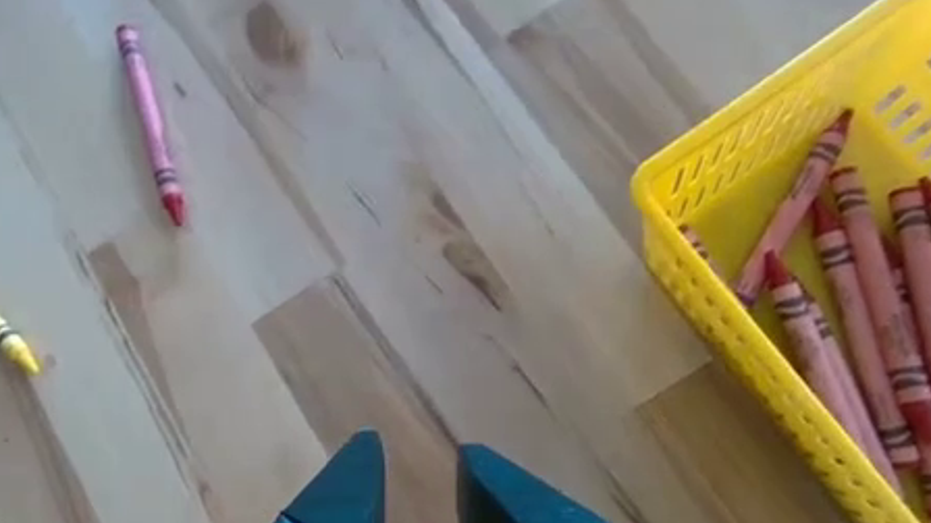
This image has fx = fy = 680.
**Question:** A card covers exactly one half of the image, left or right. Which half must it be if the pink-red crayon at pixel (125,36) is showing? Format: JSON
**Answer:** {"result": "right"}

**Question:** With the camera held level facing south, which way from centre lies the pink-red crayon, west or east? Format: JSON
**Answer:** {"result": "east"}

